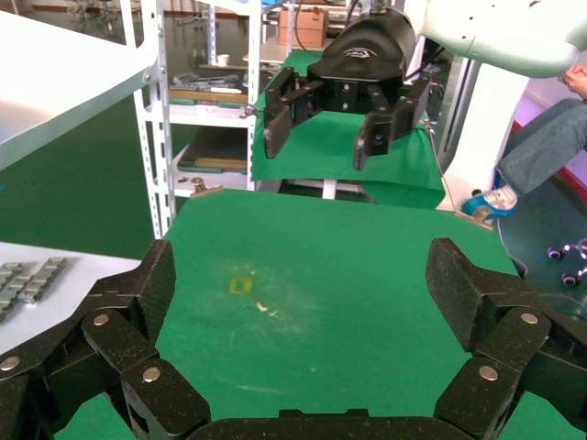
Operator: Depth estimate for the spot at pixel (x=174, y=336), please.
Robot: 502 mm
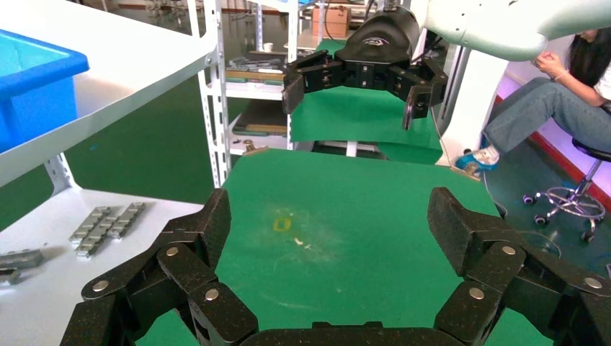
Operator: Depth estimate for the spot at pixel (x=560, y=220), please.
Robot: 1982 mm
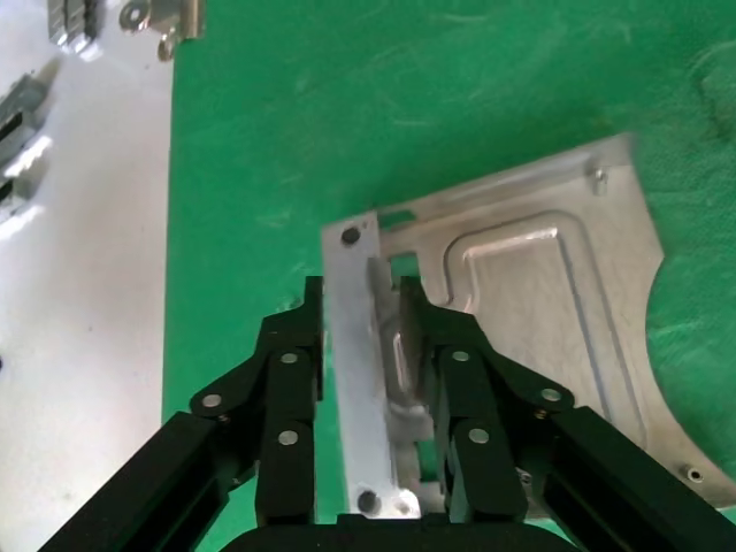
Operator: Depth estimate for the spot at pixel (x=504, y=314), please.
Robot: 179 mm
